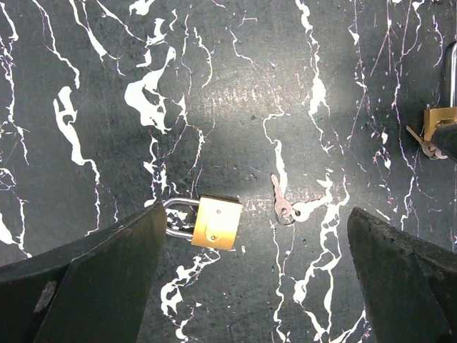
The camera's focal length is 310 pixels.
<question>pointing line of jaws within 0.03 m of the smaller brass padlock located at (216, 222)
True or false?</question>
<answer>False.</answer>
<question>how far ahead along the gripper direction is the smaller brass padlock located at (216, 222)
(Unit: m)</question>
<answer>Estimated 0.035 m.</answer>
